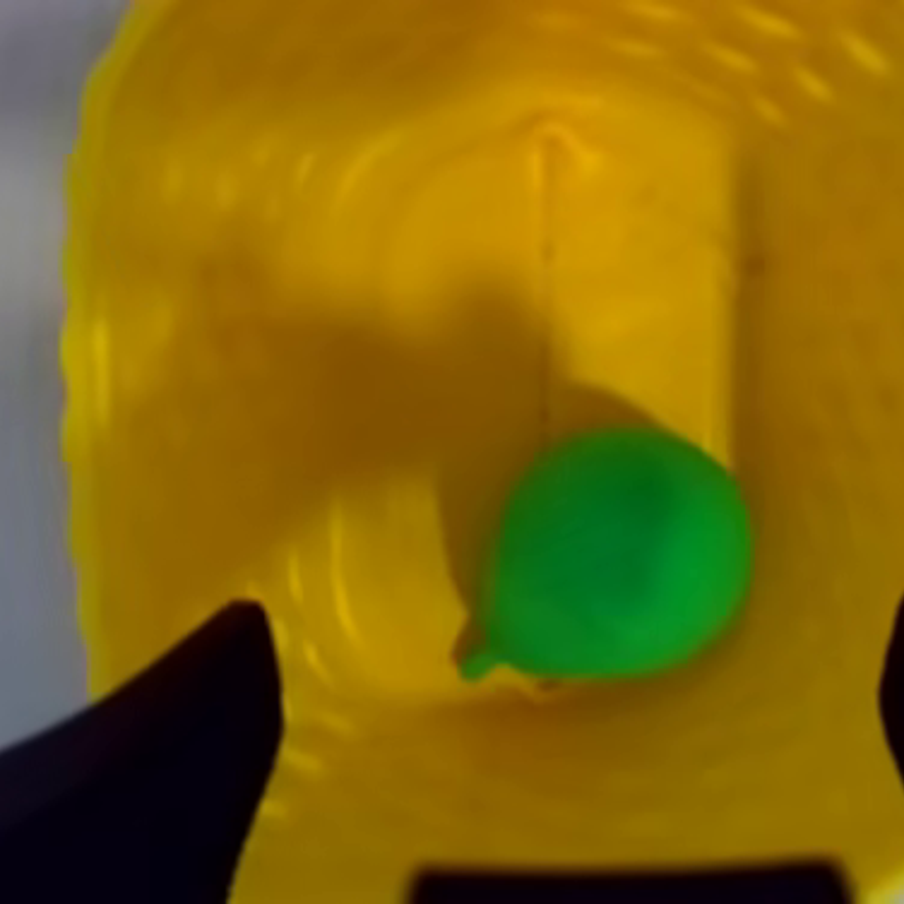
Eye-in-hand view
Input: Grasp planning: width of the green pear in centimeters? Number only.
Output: 7.8
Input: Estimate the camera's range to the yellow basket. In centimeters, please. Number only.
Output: 20.0
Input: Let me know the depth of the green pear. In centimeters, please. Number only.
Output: 26.7
